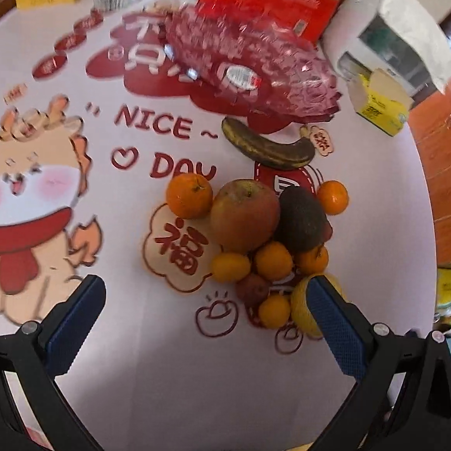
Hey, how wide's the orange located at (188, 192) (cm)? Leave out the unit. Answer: 4.4
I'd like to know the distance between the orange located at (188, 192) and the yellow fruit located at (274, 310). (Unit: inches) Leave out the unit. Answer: 5.5
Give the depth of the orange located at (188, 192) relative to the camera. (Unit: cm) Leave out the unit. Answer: 21.5
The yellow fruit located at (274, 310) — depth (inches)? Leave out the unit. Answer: 8.2
